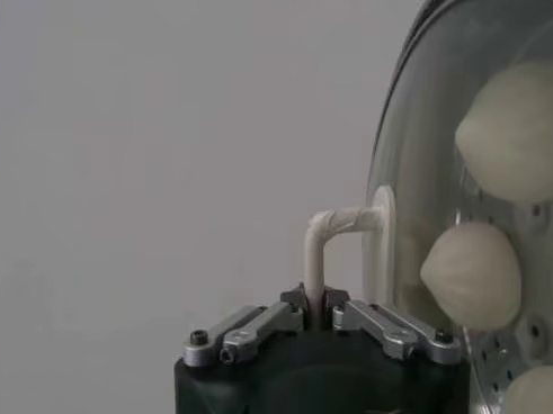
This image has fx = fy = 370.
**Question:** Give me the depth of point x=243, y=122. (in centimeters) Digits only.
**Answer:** 53.3

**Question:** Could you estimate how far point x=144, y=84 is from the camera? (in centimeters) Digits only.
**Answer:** 53.9

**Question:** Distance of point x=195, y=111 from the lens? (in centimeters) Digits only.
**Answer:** 53.4

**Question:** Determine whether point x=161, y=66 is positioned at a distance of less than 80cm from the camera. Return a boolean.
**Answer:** True

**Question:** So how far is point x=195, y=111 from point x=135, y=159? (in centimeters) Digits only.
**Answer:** 10.6

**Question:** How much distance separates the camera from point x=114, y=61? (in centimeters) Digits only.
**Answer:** 54.5

